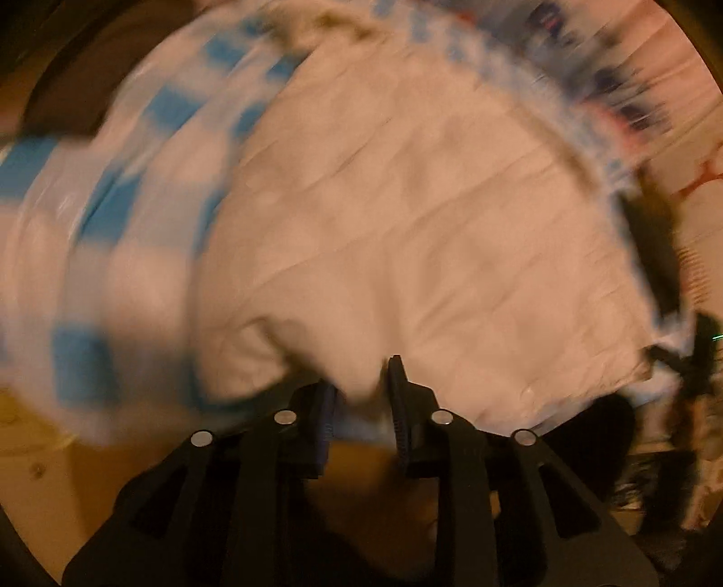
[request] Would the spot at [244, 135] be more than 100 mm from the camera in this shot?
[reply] Yes.
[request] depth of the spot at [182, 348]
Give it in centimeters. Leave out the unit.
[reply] 13.6
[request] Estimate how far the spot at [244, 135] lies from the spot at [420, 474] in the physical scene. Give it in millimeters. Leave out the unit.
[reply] 249
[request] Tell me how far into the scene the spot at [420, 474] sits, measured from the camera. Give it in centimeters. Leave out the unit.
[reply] 6.8
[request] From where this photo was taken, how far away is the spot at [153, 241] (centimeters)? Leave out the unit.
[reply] 14.0
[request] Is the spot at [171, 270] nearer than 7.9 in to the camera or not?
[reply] Yes.
